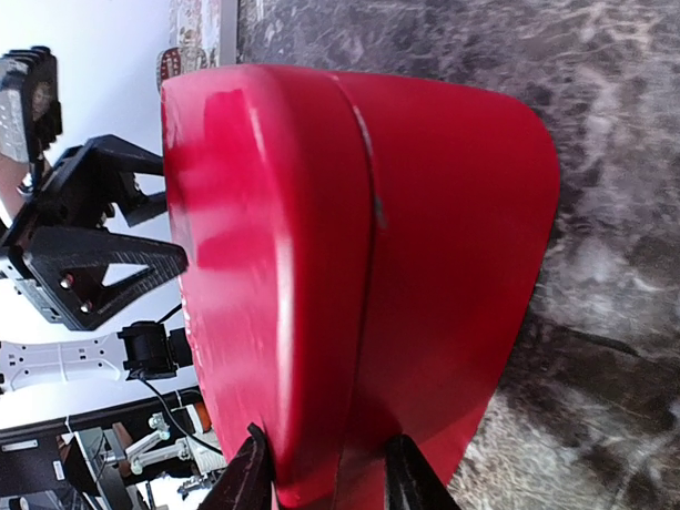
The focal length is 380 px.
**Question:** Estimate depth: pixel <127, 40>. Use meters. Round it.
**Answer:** 0.55 meters.

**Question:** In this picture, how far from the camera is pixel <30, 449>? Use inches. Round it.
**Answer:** Estimated at 27 inches.

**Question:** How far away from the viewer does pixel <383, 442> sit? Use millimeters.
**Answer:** It's 78 millimeters away.

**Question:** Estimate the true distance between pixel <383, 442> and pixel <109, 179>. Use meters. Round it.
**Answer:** About 0.22 meters, straight-line.

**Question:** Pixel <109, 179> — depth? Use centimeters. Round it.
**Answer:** Pixel <109, 179> sits about 21 centimeters away.

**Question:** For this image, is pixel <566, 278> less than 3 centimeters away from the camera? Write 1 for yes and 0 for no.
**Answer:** 0

